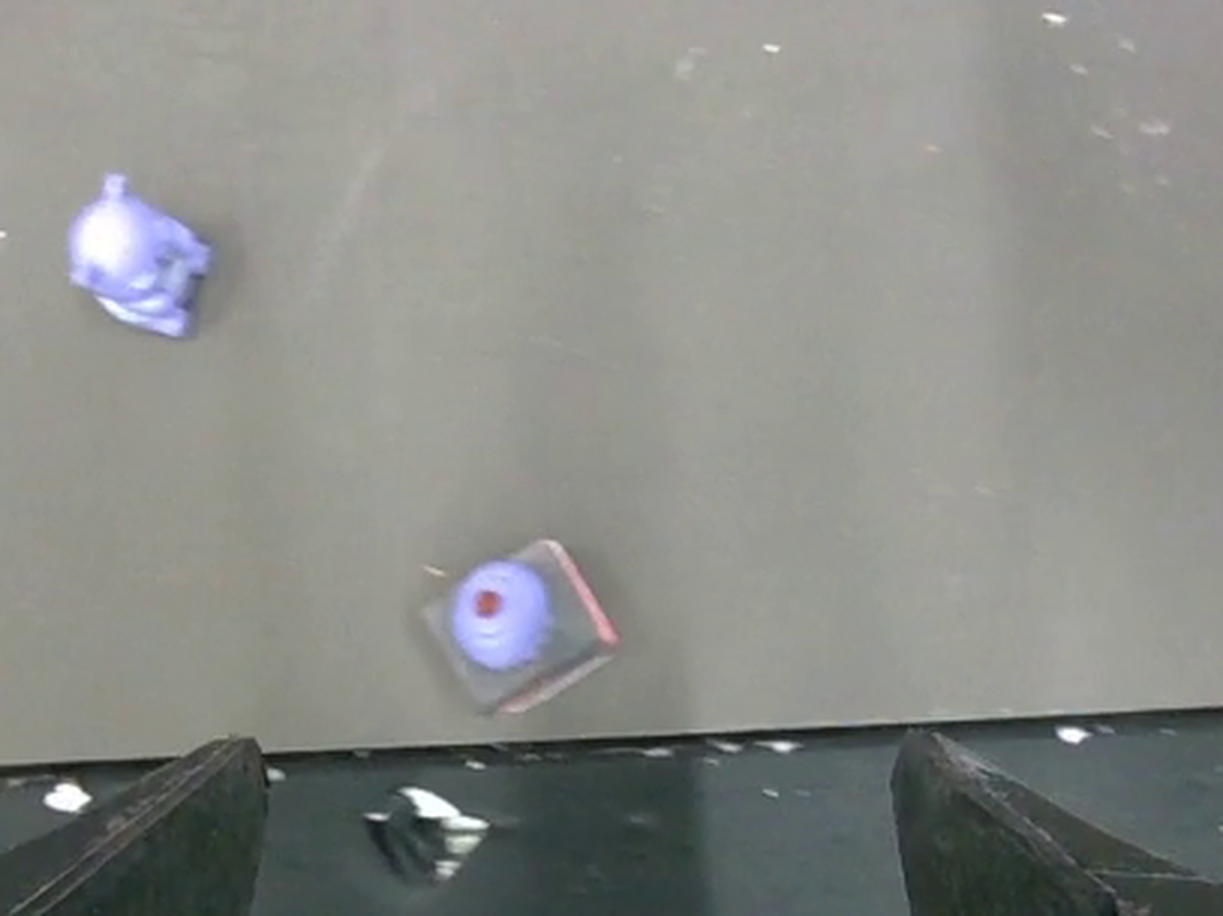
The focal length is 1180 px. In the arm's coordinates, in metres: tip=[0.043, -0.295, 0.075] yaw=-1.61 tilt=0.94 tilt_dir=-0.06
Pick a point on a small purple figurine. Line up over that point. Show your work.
Small purple figurine: pixel (139, 259)
Going straight down, the gripper lands at: (566, 745)
Offset right in the picture: about -0.073 m
Offset up in the picture: about 0.085 m
Picture right, in the arm's axes = (cos(yaw), sin(yaw)) = (cos(-1.61), sin(-1.61)) = (-0.039, -0.999)
Picture up, in the arm's axes = (-sin(yaw), cos(yaw)) = (0.999, -0.039)
Move = offset right * picture right + offset up * picture up = -0.073 * (-0.039, -0.999) + 0.085 * (0.999, -0.039) = (0.088, 0.070) m
Target = tip + move = (0.043, -0.295) + (0.088, 0.070) = (0.131, -0.225) m
Distance to move = sqrt(0.088^2 + 0.070^2) = 0.112 m
Already lined up (within 0.02 m)? 0.112 >= 0.02, so no
